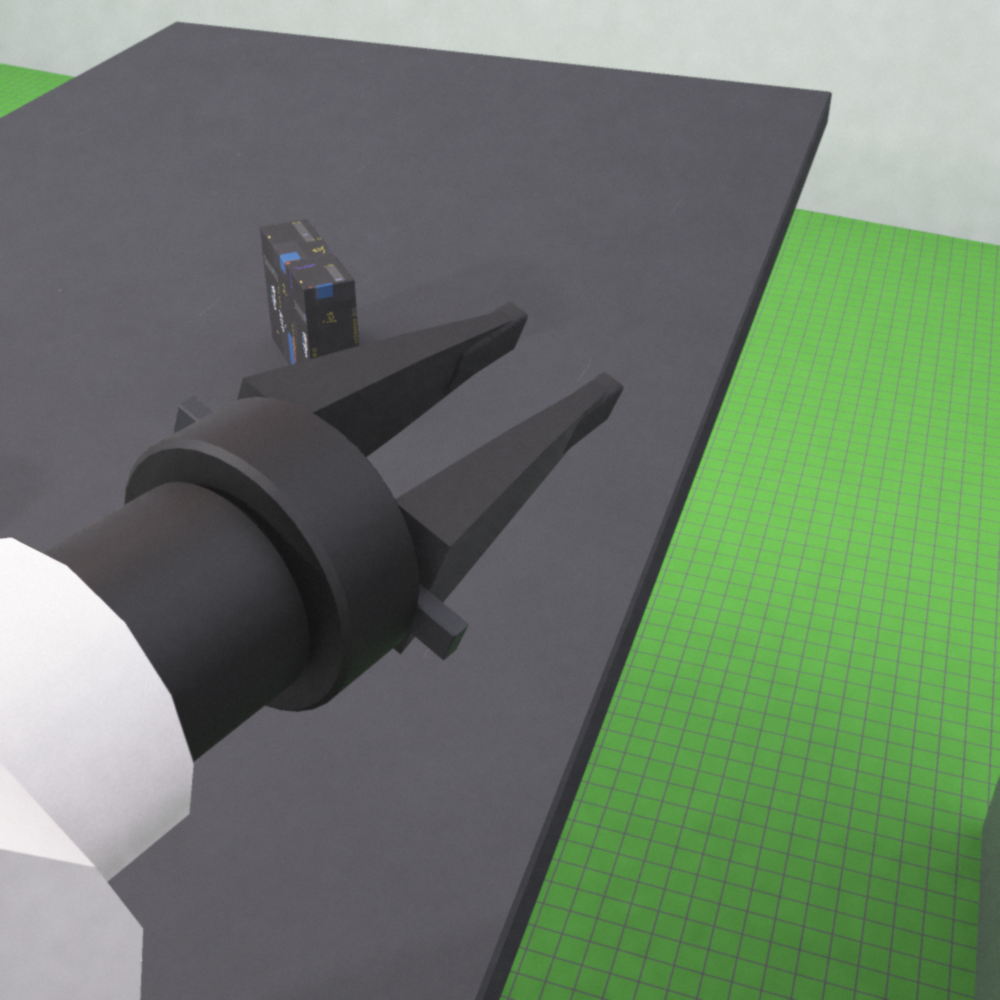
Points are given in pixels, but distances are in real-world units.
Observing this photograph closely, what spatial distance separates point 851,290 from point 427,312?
209.5cm

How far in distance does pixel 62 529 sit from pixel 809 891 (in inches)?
44.65

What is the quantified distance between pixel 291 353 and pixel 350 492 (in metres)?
0.475

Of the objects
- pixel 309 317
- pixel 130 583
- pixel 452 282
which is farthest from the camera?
pixel 452 282

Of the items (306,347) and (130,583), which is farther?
(306,347)

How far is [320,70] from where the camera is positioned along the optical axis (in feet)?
3.910

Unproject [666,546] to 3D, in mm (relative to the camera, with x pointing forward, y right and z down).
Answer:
(661, 84, 23)

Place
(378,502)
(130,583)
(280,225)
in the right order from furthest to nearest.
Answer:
(280,225), (378,502), (130,583)

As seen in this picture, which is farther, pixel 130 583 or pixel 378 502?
pixel 378 502

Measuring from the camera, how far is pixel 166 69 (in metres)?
1.193

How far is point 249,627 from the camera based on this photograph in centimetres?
27.3

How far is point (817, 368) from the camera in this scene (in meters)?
2.476

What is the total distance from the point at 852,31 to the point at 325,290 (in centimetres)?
244.9

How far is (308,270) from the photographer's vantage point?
70.1 cm

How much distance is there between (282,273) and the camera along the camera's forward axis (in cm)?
72.0

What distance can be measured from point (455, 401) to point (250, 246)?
0.247 meters

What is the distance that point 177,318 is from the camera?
80.9 cm

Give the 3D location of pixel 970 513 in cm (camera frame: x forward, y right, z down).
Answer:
(210.5, 75.6, 2.2)

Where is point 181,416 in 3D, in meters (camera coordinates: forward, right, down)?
(0.331, -0.080, -0.021)

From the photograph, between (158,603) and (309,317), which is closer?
(158,603)

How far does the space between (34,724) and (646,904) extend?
53.63 inches

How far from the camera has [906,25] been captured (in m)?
2.753

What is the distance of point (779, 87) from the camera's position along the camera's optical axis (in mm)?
1156
